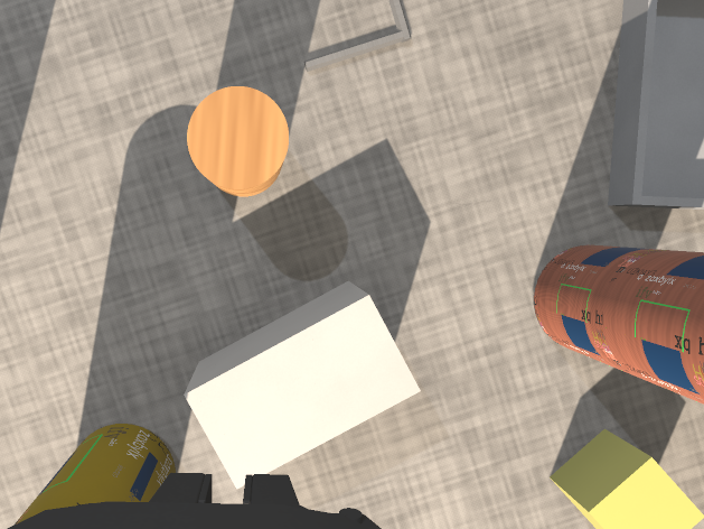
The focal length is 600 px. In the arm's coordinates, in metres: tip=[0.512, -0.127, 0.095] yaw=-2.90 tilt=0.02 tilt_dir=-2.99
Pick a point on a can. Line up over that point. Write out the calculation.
Can: pixel (650, 316)
Where the gripper would land: (242, 385)
Gap right in the picture ≈ 0.144 m
Gap up in the picture ≈ 0.036 m
Picture right, in the arm's axes = (cos(yaw), sin(yaw)) = (cos(-2.90), sin(-2.90)) = (-0.971, -0.239)
Picture up, in the arm's axes = (-sin(yaw), cos(yaw)) = (0.239, -0.971)
Move = gap right × picture right + gap up × picture up = 0.144 × (-0.971, -0.239) + 0.036 × (0.239, -0.971) = (-0.131, -0.069) m
New position = tip + move = (0.512, -0.127) + (-0.131, -0.069) = (0.381, -0.196) m
Length of the move = √((-0.131)² + (-0.069)²) = 0.148 m
Already lined up (within 0.02 m)? 0.148 ≥ 0.02, so no
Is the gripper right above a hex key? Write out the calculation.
Hex key: pixel (369, 44)
Where the gripper would land: (242, 385)
Gap right in the picture ≈ 0.058 m
Gap up in the picture ≈ 0.153 m
Picture right, in the arm's axes = (cos(yaw), sin(yaw)) = (cos(-2.90), sin(-2.90)) = (-0.971, -0.239)
Picture up, in the arm's axes = (-sin(yaw), cos(yaw)) = (0.239, -0.971)
Move = gap right × picture right + gap up × picture up = 0.058 × (-0.971, -0.239) + 0.153 × (0.239, -0.971) = (-0.020, -0.162) m
New position = tip + move = (0.512, -0.127) + (-0.020, -0.162) = (0.492, -0.289) m
Length of the move = √((-0.020)² + (-0.162)²) = 0.163 m
Lined up (within 0.02 m)? 0.163 ≥ 0.02, so no
